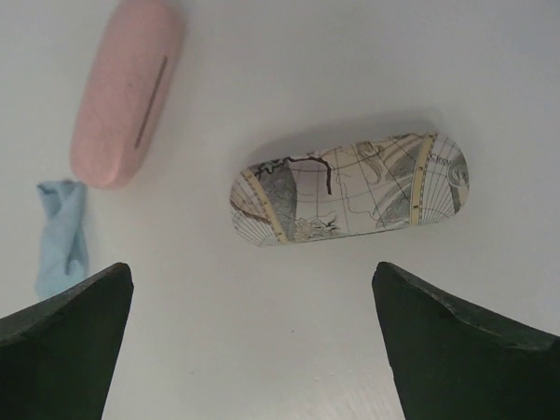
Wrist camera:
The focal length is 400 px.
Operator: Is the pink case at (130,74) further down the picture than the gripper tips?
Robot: no
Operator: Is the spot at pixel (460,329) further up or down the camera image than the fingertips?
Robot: down
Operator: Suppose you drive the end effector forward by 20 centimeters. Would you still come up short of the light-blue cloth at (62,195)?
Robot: no
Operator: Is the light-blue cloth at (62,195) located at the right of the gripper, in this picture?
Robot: no
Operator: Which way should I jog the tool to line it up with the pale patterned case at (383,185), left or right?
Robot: right
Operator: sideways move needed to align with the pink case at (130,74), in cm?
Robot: left 9.4 centimeters
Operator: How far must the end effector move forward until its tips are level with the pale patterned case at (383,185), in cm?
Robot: 9.3 centimeters
